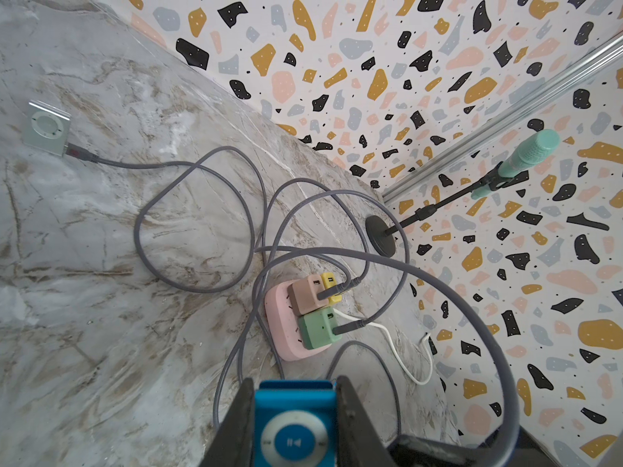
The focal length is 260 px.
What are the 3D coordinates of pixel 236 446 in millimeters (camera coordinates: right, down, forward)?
(-19, 50, 62)

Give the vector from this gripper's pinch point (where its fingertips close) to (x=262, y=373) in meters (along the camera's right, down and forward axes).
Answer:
(-0.054, 0.105, 0.217)

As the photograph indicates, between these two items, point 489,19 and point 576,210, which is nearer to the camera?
point 489,19

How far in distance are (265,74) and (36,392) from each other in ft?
1.81

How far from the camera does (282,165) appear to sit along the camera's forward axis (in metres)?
0.53

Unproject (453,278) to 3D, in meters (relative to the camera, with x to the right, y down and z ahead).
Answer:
(0.369, 0.113, 0.719)

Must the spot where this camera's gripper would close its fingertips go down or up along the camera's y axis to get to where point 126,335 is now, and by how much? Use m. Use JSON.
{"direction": "down", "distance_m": 0.034}

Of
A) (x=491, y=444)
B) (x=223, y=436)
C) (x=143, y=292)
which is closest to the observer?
(x=223, y=436)

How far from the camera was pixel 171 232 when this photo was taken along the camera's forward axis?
30.0cm

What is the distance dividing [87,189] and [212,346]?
20.1 cm

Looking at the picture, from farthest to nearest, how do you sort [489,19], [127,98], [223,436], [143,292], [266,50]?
[489,19] → [266,50] → [127,98] → [143,292] → [223,436]

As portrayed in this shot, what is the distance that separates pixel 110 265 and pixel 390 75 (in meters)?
0.60

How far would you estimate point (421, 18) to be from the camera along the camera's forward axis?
509 millimetres

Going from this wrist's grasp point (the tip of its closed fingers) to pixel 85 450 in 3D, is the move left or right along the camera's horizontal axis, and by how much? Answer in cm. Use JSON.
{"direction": "left", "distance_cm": 16.3}

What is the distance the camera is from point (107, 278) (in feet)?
0.77

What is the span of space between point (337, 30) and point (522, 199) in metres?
0.55

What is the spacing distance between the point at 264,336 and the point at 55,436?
20.4cm

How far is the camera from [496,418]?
0.58 metres

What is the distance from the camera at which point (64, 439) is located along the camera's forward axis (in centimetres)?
17.3

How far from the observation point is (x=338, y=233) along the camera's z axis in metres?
0.58

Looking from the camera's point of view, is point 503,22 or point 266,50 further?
point 503,22

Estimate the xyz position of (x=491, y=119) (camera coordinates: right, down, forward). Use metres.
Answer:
(0.464, -0.277, 0.732)

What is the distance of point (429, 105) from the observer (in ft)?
2.18

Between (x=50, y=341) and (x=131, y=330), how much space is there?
0.187 feet

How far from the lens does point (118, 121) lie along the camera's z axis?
31.1cm

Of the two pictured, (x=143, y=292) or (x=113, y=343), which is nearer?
(x=113, y=343)

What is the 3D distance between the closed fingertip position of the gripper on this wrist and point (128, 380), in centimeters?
20.7
